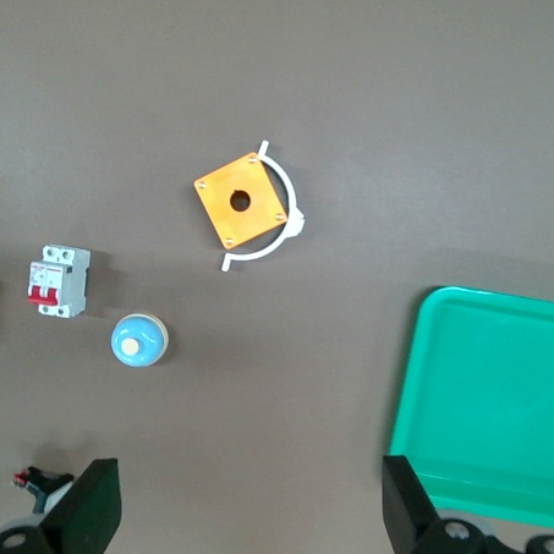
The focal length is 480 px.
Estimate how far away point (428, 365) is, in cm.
56.1
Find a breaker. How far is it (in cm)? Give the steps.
Position in the image: (56, 278)
Edge pixels: (54, 315), (62, 246)
Size in the image = sqrt((62 - 54)**2 + (315 - 246)**2) = 69 px
Real size ~ 7.8 cm
Distance = focal length * real size / size in the image = 480 * 7.8 / 69 = 54.3 cm
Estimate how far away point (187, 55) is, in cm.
52.6
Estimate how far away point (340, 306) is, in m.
0.557
